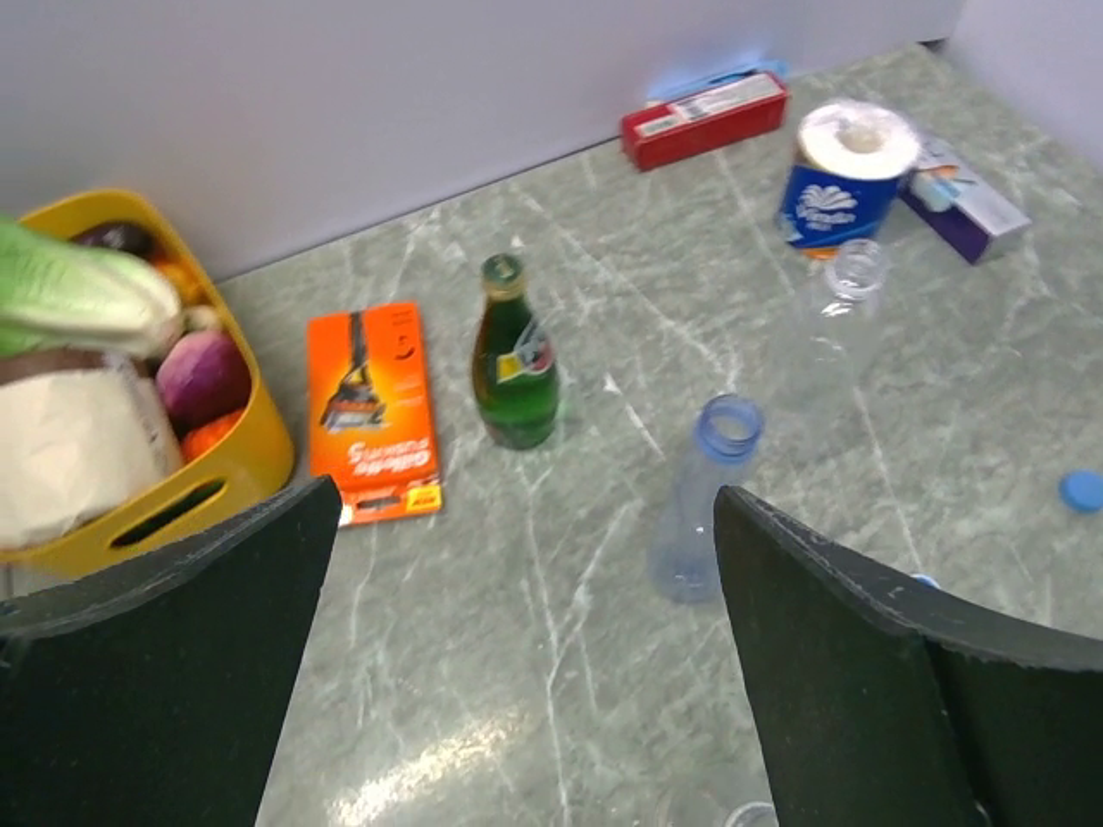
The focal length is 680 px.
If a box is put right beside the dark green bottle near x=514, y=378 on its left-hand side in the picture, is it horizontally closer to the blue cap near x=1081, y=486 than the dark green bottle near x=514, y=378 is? No
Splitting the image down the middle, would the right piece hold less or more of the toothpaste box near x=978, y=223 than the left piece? More
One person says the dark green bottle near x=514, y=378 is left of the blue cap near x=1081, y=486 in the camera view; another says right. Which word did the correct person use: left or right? Left
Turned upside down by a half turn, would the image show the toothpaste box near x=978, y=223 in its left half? Yes
